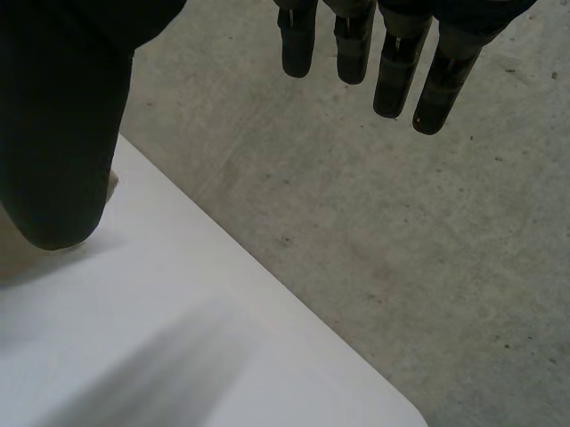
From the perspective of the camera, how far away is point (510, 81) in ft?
1.92

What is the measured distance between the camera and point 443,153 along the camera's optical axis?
625 mm

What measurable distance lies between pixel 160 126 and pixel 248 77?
0.23 metres

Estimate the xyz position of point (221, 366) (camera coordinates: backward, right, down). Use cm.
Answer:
(-43.3, -7.5, 19.4)

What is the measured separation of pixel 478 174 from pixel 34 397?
0.67 meters

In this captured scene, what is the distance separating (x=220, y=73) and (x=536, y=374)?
0.83 m

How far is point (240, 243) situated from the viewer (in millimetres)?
751

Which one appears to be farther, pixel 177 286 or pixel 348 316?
pixel 348 316

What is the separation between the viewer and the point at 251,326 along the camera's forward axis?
1.772ft

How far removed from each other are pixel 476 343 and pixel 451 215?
0.25 m

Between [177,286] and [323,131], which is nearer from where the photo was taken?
[177,286]

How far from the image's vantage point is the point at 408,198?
0.65 m

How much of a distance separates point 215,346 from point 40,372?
0.20 meters

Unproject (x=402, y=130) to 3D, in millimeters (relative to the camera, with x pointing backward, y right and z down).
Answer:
(-639, 219, -147)

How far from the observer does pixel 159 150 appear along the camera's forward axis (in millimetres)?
780

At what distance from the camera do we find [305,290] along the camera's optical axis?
0.73m

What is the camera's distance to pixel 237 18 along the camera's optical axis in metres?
0.70

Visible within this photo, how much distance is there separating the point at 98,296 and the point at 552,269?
0.70m

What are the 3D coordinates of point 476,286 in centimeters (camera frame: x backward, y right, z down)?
(-63.6, 35.4, 13.8)

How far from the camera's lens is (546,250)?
59.7 cm
